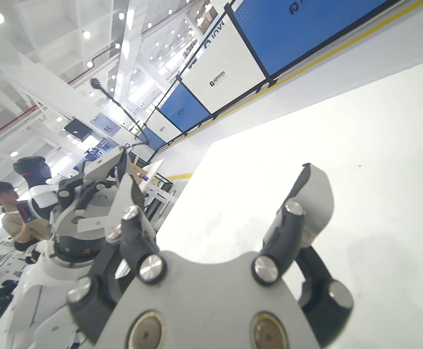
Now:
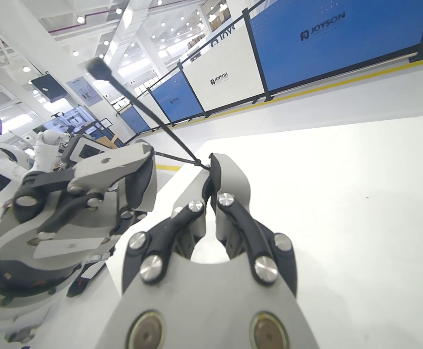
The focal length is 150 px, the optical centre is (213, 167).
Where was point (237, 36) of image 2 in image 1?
[227, 31]
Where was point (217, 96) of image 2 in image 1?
[220, 96]
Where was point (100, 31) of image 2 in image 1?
[107, 69]
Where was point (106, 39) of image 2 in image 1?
[113, 74]
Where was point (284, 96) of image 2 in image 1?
[287, 76]
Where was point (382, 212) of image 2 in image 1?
[375, 178]
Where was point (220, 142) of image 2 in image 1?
[223, 141]
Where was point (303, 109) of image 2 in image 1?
[311, 84]
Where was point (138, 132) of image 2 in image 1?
[156, 148]
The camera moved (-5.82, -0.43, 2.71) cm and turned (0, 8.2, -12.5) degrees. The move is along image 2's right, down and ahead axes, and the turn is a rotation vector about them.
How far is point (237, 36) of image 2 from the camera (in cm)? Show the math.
Match in image 1: (227, 31)
Lens distortion: small
Corrected for the turn = (227, 31) rotated by (0, -8.2, 12.5) degrees = (234, 37)
Shift in x = 234 - 237 = -3 px, too small to triangulate
Estimated depth ~ 198.5 cm
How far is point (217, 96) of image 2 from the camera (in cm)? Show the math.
Match in image 1: (220, 96)
Lens distortion: small
Corrected for the turn = (220, 96) rotated by (0, -8.2, 12.5) degrees = (214, 97)
Shift in x = 214 - 217 = -3 px, too small to triangulate
Estimated depth ~ 276.9 cm
